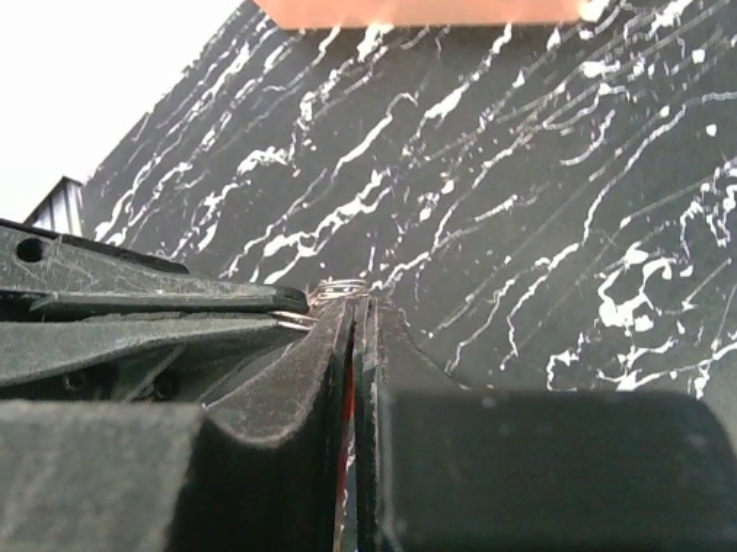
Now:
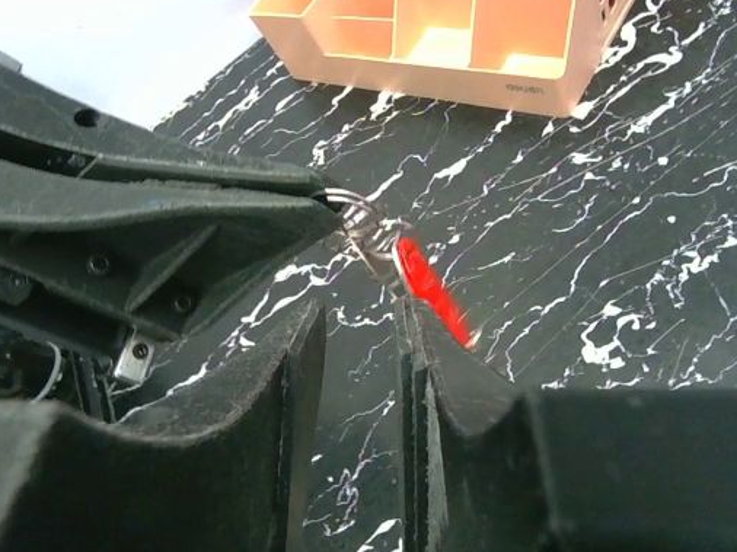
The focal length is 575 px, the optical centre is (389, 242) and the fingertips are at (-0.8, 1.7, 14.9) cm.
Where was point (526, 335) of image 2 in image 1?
[531, 296]
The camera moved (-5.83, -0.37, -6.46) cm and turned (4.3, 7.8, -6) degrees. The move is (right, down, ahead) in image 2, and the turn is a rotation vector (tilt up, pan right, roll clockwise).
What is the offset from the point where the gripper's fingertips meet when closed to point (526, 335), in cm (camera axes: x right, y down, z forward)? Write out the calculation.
Match in image 1: (531, 296)
Lens distortion: small
With the camera's turn undone = (531, 296) rotated by (-4.3, -7.8, 6) degrees = (443, 349)
Disparity in x = 443 - 526 = -83 px
Pixels from centre = 443 - 389 = 54 px
Depth = (focal length × move right - pixels from centre × move ahead) / disparity = (575 × (-5.83) - 54 × (-6.46)) / (-83) = (-3352.25 - (-348.84)) / (-83) = -3003.41 / (-83) = 36.2 cm
Right of the camera = (x - centre x) × depth / focal length = (526 - 389) × 36.2 / 575 = 8.6 cm
Down from the camera = (y - centre y) × depth / focal length = (335 - 242) × 36.2 / 575 = 5.9 cm
Offset = (right, down, depth) - fingertips = (8.6, 5.9, 36.2) - (-0.8, 1.7, 14.9) = (9.4, 4.2, 21.3) cm
Between the fingers? no
